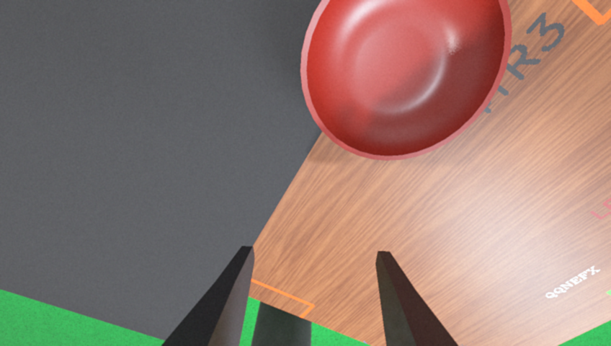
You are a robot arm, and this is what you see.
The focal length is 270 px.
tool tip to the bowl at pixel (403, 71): 4.5in
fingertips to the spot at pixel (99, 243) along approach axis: 2.8in
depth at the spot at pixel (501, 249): 8.8in
